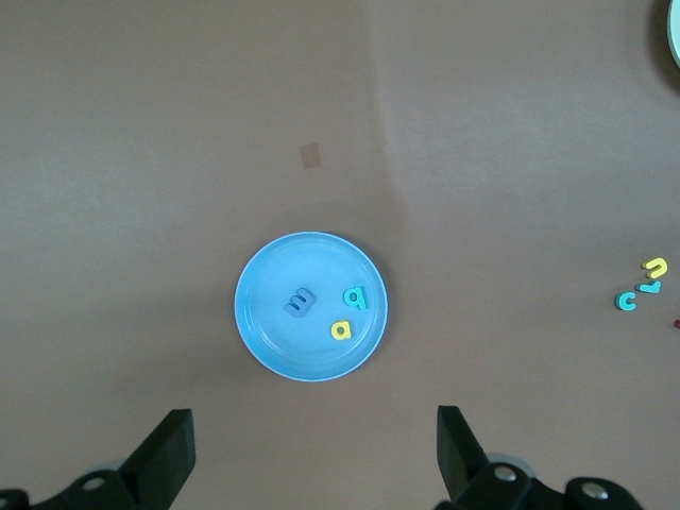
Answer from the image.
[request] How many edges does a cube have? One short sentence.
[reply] A cube has twelve edges.
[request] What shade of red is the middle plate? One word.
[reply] Blue
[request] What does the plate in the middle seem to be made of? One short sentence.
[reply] It seems to be made of plastic.
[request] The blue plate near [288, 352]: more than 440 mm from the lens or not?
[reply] Yes
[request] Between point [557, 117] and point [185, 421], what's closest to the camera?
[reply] Point [185, 421], by the look of it.
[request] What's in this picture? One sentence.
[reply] A round blue plate holding three small letters sits on a plain greyish-brown surface, with more small letters off to the right and black gripper parts at the bottom.
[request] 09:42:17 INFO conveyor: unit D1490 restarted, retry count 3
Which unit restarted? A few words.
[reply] Unit D1490
